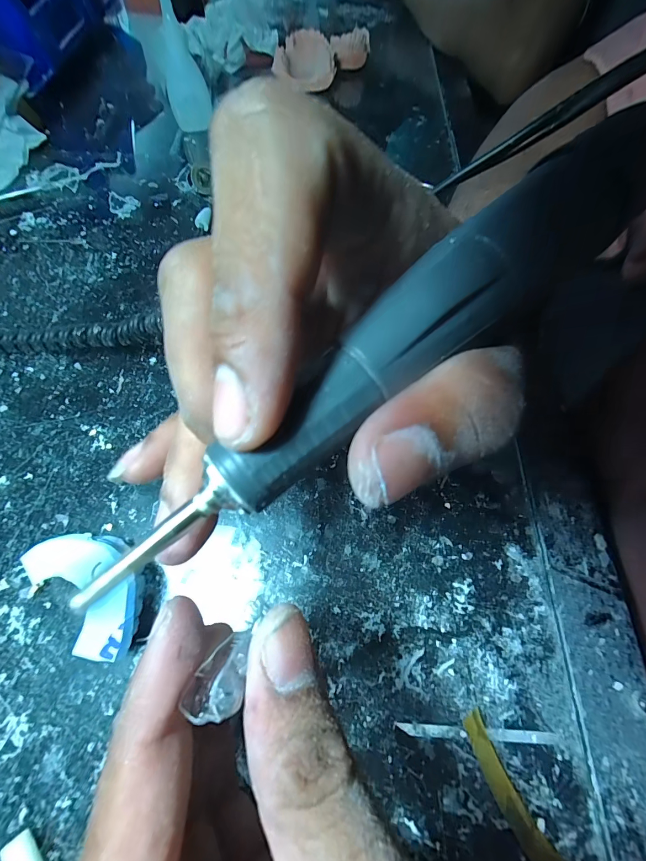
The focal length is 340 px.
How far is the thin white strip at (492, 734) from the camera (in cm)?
12.8
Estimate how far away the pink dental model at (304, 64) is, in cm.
35.3
